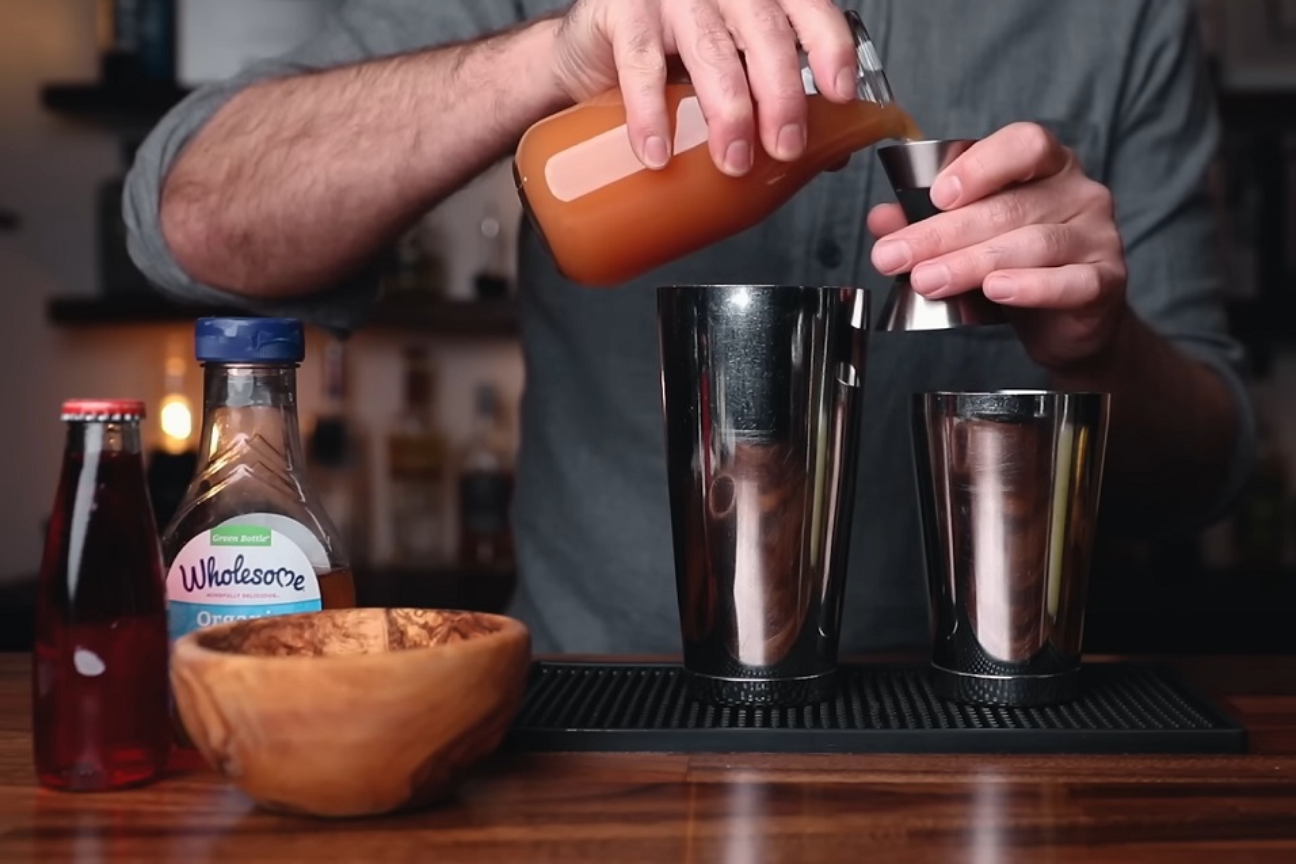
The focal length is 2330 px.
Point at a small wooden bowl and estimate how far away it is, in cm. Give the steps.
Location: (349, 703)
Edge pixels: (179, 712), (521, 693)
Apparent size = √((521 − 179)² + (712 − 693)²) = 343 px
Actual size ≈ 12.5 cm
Distance from the camera = focal length × actual size ÷ apparent size = 2330 × 12.5 ÷ 343 = 84.9 cm
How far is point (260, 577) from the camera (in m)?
0.964
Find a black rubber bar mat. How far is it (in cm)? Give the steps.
Location: (865, 715)
Edge pixels: (521, 715), (1243, 734)
Apparent size = √((1243 − 521)² + (734 − 715)²) = 722 px
Actual size ≈ 30.8 cm
Distance from the camera = focal length × actual size ÷ apparent size = 2330 × 30.8 ÷ 722 = 99.4 cm
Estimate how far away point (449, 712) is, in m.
0.856
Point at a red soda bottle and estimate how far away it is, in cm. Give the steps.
Location: (99, 612)
Edge pixels: (99, 788), (103, 400)
Apparent size = √((103 − 99)² + (788 − 400)²) = 388 px
Actual size ≈ 15.1 cm
Distance from the camera = focal length × actual size ÷ apparent size = 2330 × 15.1 ÷ 388 = 90.7 cm
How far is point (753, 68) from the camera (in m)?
1.012
